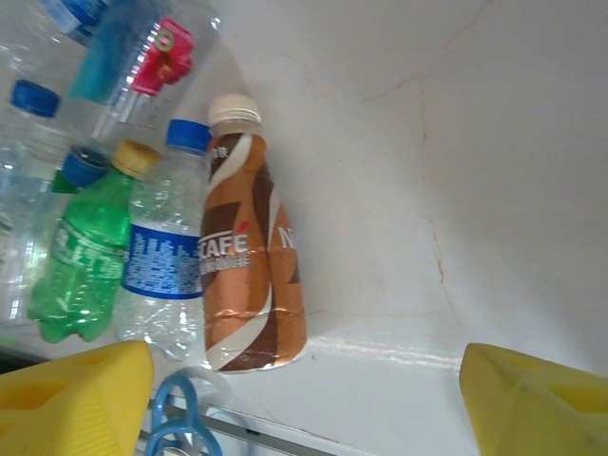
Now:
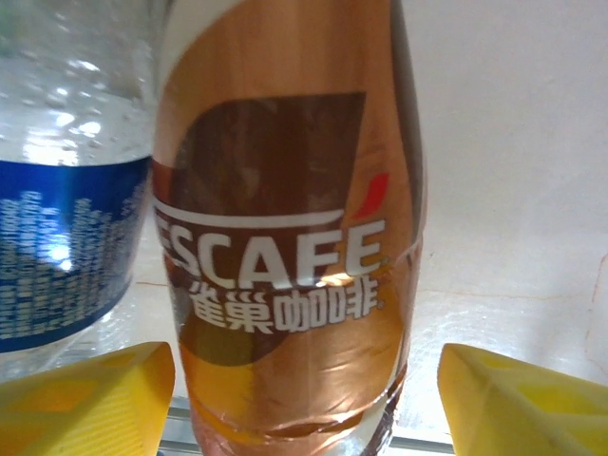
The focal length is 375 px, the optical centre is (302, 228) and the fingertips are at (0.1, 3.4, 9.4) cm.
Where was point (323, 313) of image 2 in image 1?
[229, 264]
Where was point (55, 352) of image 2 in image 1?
[167, 306]
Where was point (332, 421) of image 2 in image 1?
[238, 314]
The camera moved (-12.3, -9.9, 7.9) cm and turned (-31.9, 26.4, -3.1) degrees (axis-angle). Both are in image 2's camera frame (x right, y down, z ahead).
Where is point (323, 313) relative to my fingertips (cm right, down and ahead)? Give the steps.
Same point in image 1: (229, 264)
Lens distortion: small
Without the rotation = (229, 264) rotated by (31.9, -26.4, 3.1) degrees = (-13, 4)
Parallax in x = -13 − 323 = -336 px
Pixels from centre = -13 − 302 = -315 px
Depth = (focal length × move right − pixels from centre × move ahead) ÷ parallax = (375 × (-12.3) − (-315) × 7.9) ÷ (-336) = (-4612.5 − (-2488.5)) ÷ (-336) = -2124 ÷ (-336) = 6.3 cm
Right of the camera = (x − centre x) × depth ÷ focal length = (323 − 302) × 6.3 ÷ 375 = 0.4 cm
Down from the camera = (y − centre y) × depth ÷ focal length = (313 − 228) × 6.3 ÷ 375 = 1.4 cm
Offset = (right, down, depth) − fingertips = (0.4, 1.4, 6.3) − (0.1, 3.4, 9.4) = (0.3, -2.0, -3.1) cm
Would closing now pinch that exact spot? no
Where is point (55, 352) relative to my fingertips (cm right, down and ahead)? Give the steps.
Same point in image 1: (167, 306)
Lens distortion: small
Without the rotation = (167, 306) rotated by (31.9, -26.4, 3.1) degrees = (-110, 57)
Parallax in y = 57 − 352 = -295 px
Pixels from centre = 57 − 228 = -171 px
Depth = (focal length × move down − pixels from centre × move ahead) ÷ parallax = (375 × (-9.9) − (-171) × 7.9) ÷ (-295) = (-3712.5 − (-1350.9)) ÷ (-295) = -2361.6 ÷ (-295) = 8.0 cm
Right of the camera = (x − centre x) × depth ÷ focal length = (55 − 302) × 8.0 ÷ 375 = -5.3 cm
Down from the camera = (y − centre y) × depth ÷ focal length = (352 − 228) × 8.0 ÷ 375 = 2.6 cm
Offset = (right, down, depth) − fingertips = (-5.3, 2.6, 8.0) − (0.1, 3.4, 9.4) = (-5.4, -0.8, -1.4) cm
Would closing now pinch that exact spot? no
